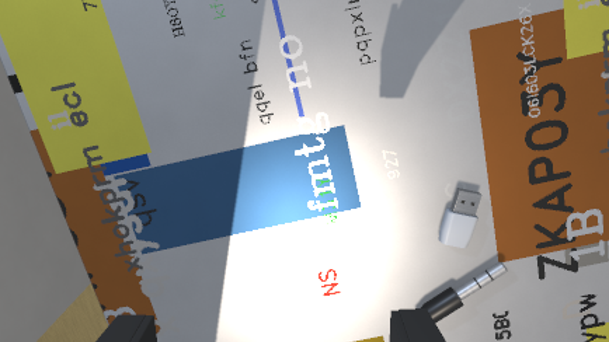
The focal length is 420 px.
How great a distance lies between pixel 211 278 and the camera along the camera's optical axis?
0.774ft

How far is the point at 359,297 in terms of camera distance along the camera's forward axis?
0.238 meters

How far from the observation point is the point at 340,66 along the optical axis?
0.663 ft

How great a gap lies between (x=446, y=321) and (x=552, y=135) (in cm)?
11.8

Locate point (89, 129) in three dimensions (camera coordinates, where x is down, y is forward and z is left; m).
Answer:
(-0.021, 0.213, 0.107)

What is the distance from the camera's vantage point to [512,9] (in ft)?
0.633

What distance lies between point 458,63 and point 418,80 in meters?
0.020

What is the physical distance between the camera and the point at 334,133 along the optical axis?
0.212 meters

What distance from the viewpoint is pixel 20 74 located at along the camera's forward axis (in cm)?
20.6

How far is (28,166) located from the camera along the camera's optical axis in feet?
2.126

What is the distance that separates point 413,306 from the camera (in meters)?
0.239

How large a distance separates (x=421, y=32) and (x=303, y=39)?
5.6cm

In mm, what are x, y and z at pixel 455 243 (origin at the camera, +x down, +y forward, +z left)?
(38, 219, -79)
